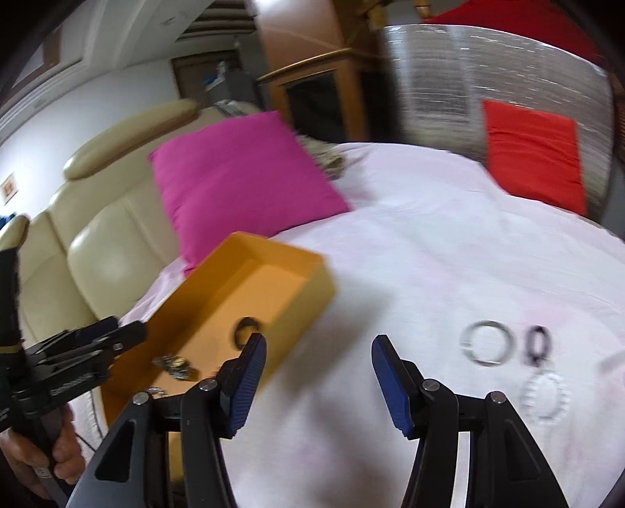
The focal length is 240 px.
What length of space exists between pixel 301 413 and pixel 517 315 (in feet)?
0.93

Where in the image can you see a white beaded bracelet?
(545, 398)

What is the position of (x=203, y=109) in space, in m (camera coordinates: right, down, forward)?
(-0.428, -0.627, 0.673)

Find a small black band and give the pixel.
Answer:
(538, 345)

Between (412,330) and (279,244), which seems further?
(279,244)

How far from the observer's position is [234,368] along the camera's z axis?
0.288ft

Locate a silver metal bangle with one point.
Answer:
(488,344)

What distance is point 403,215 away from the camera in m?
0.47

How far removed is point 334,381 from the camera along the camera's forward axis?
0.750 ft

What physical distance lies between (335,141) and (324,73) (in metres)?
0.30

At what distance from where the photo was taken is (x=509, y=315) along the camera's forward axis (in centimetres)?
22.6

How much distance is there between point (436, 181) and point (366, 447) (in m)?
0.55

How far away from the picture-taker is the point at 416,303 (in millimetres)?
282

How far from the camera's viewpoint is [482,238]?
34.7cm

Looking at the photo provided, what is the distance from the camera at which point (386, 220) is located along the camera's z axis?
44.8 cm

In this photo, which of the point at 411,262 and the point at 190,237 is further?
the point at 190,237

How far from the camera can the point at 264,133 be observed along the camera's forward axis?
0.49 meters

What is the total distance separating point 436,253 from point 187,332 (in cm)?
41.1

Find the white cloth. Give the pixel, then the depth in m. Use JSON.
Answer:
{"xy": [410, 242], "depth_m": 0.369}

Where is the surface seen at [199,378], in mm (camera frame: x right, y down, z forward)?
(-154, 135, 267)

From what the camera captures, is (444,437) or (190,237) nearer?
(444,437)
